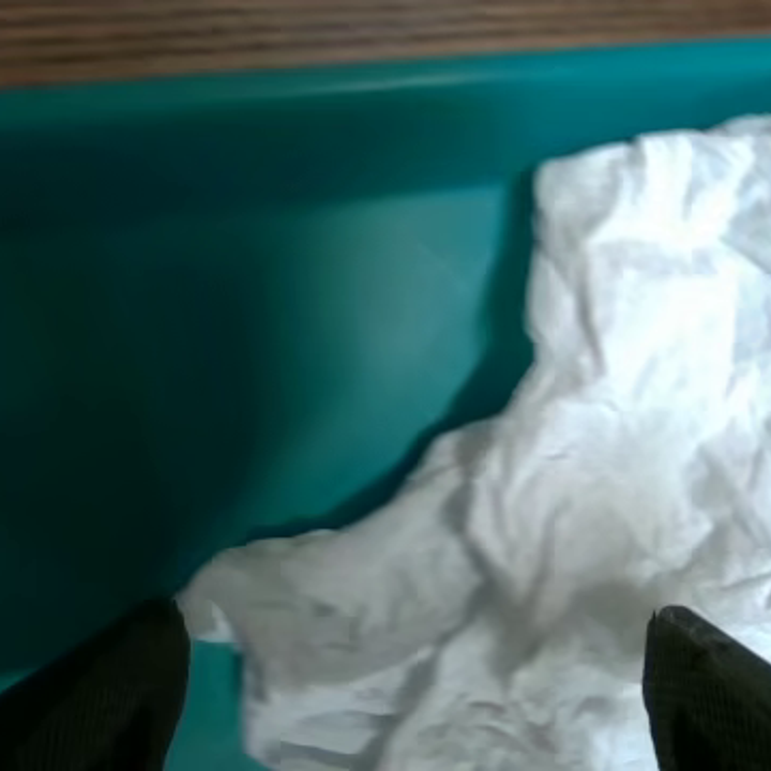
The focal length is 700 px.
### Compute the lateral displacement of the teal tray at column 129, row 303 from the center of the fingertips. Answer in cm. A rough figure will do. Tell me briefly.
About 4 centimeters to the left, I think.

### On the wrist camera, does the arm need to shift up or down to be pointed dead at the teal tray at column 129, row 303? Answer in a sentence.
Nudge it up.

### Estimate depth: the teal tray at column 129, row 303. Answer in cm. A rough figure will do. Answer in a sentence.
I'd say 10 centimeters.

